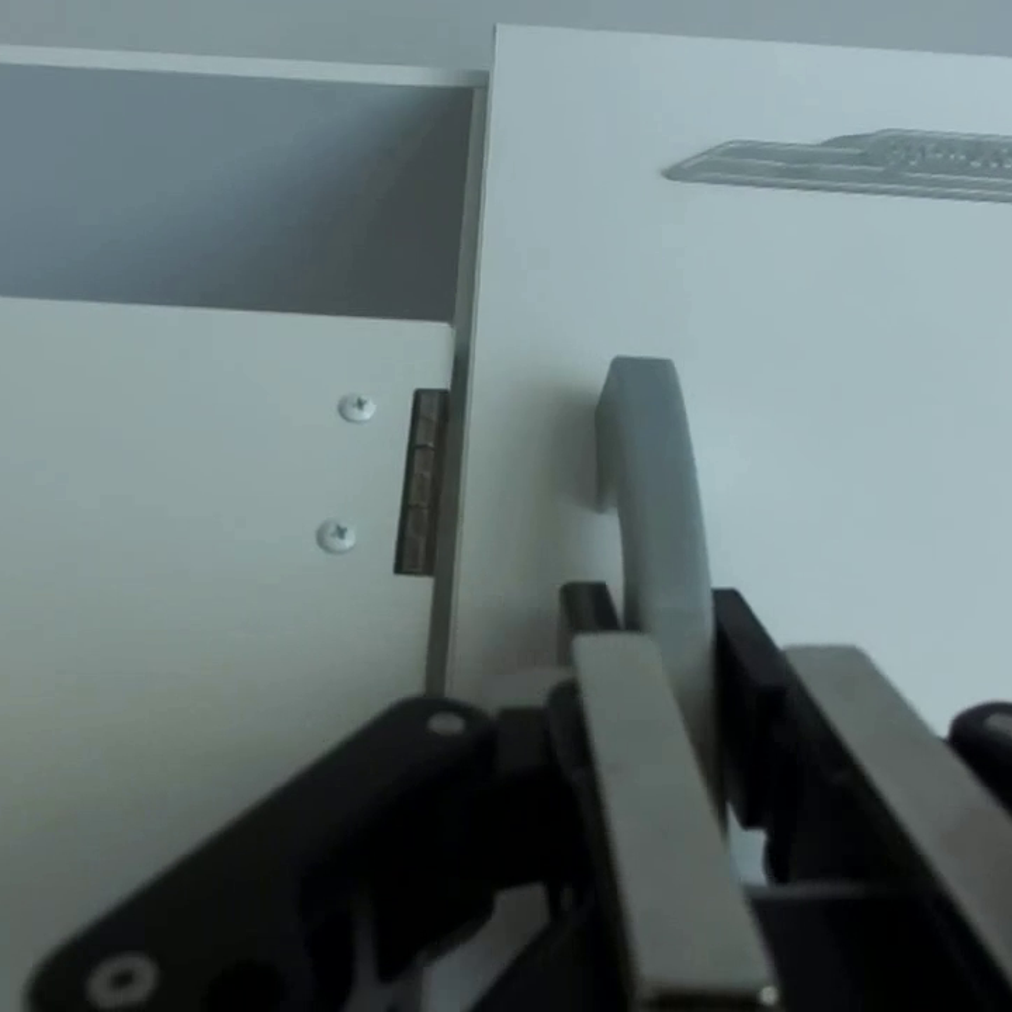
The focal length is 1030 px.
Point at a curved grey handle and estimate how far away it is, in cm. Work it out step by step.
Location: (644, 458)
Opposite edges: (625, 587), (708, 575)
Apparent span = sqrt((708 - 625)**2 + (587 - 575)**2) = 84 px
Actual span ~ 1.3 cm
Depth = focal length * actual span / apparent span = 1030 * 1.3 / 84 = 15.9 cm
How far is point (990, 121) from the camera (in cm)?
26.8
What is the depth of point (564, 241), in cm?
24.1
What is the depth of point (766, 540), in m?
0.197
